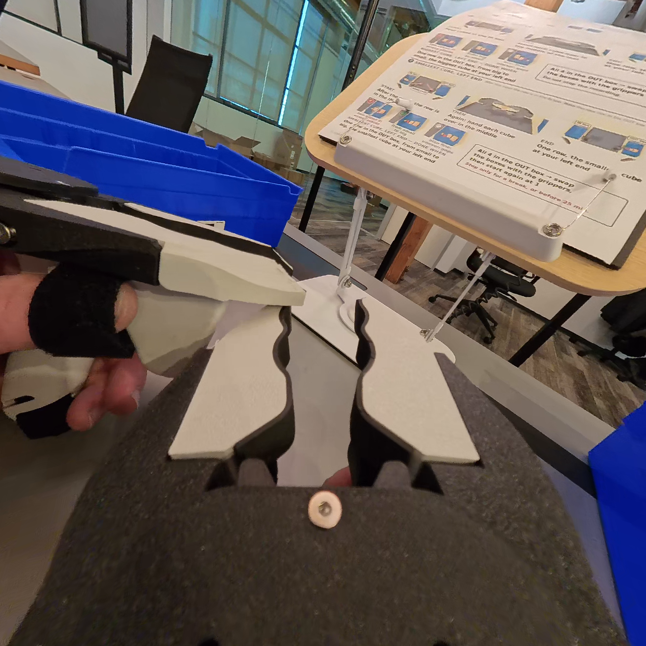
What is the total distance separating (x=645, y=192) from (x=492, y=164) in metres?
0.111

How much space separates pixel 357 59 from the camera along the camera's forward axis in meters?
1.397

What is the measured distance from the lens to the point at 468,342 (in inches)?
17.13

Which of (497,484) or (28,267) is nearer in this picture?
(497,484)

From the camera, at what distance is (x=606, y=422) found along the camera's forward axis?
79.69 inches

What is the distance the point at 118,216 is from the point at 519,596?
0.147 meters

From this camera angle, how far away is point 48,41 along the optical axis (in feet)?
10.036

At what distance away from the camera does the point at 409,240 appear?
2.551m

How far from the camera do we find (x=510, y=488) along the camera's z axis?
56mm

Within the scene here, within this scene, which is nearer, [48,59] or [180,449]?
[180,449]

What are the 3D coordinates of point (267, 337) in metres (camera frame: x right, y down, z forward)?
(-0.020, 0.005, 0.098)

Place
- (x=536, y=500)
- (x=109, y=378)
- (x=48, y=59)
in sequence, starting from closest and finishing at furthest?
(x=536, y=500)
(x=109, y=378)
(x=48, y=59)

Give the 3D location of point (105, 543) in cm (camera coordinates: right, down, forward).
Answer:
(-3.8, 3.9, 4.8)

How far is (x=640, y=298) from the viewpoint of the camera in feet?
8.856

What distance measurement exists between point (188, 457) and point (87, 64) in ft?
17.833

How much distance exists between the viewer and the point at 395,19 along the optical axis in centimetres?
357.2

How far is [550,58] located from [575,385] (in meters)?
2.970
